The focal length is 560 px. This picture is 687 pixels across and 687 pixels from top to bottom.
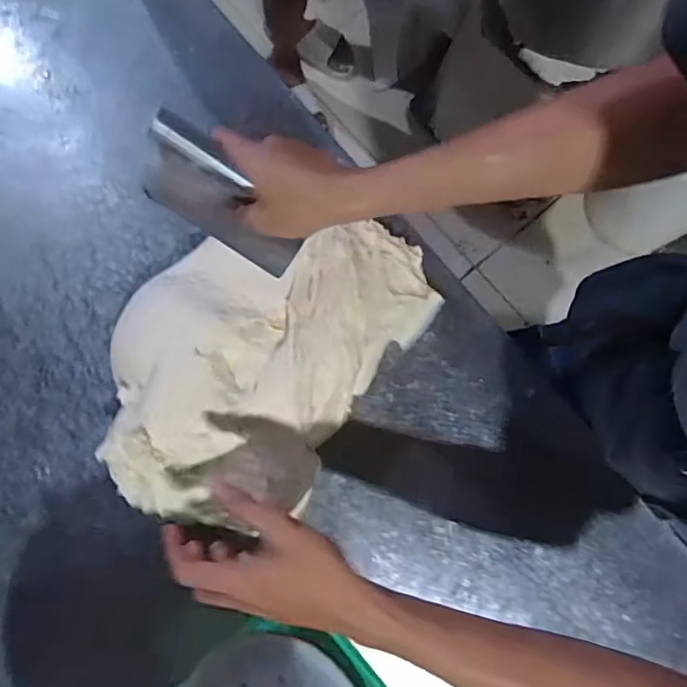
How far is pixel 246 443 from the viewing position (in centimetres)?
52.4

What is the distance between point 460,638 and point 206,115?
59.8 centimetres

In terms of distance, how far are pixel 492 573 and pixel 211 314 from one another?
1.269 feet

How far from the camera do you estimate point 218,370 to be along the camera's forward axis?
521 millimetres

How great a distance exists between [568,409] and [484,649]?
0.323 meters

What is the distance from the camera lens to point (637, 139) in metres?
0.364

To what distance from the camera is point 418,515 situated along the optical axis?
59.1 cm

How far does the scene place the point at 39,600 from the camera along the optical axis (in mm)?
570

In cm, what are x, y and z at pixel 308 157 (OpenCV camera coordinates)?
(-2.6, -13.9, 42.0)

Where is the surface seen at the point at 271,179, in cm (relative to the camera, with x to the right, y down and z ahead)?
(-5.4, -12.4, 42.1)

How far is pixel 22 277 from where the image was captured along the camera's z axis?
0.629 meters

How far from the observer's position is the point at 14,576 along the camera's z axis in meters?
0.570

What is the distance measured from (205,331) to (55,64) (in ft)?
1.367

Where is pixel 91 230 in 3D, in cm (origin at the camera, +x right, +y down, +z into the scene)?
(-28.7, -12.9, 63.9)

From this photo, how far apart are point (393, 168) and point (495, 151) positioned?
70 mm

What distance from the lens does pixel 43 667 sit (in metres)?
0.559

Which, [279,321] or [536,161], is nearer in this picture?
[536,161]

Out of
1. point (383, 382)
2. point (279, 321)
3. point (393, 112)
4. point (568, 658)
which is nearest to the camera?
point (568, 658)

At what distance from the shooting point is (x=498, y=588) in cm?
57.3

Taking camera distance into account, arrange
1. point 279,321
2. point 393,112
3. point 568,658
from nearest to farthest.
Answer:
point 568,658 < point 279,321 < point 393,112

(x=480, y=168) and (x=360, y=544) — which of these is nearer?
(x=480, y=168)

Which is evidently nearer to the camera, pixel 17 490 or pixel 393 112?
pixel 17 490

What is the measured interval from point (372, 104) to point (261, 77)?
957 mm
